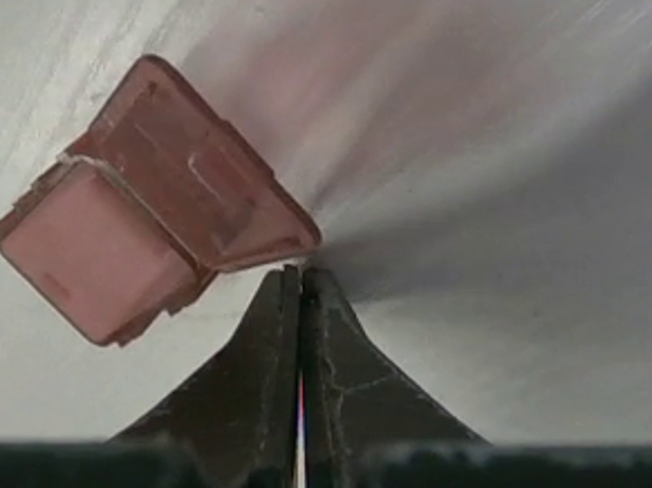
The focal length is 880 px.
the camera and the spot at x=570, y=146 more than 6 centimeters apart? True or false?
true
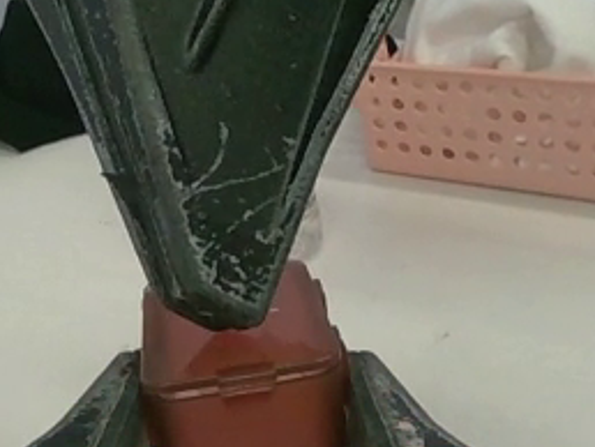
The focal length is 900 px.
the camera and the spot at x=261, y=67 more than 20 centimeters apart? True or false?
false
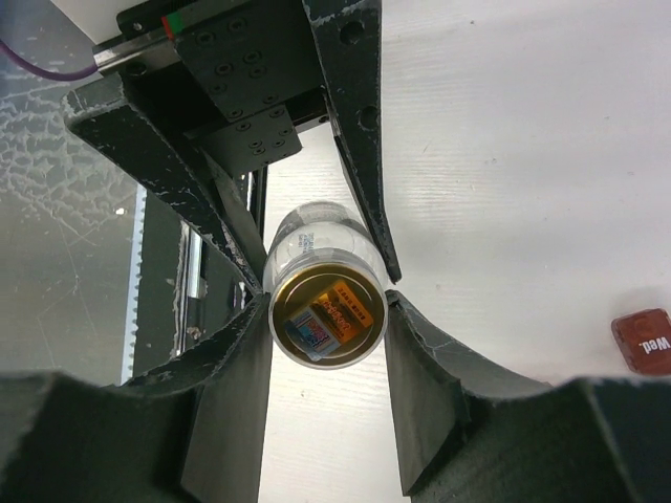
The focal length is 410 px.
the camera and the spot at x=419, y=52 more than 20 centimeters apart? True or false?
true
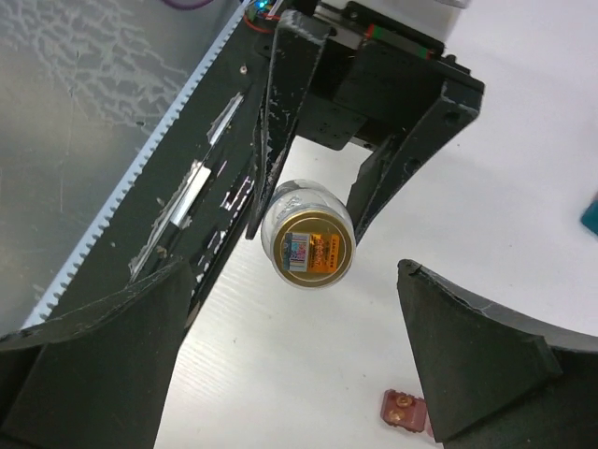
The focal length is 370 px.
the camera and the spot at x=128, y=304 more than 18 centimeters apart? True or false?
false
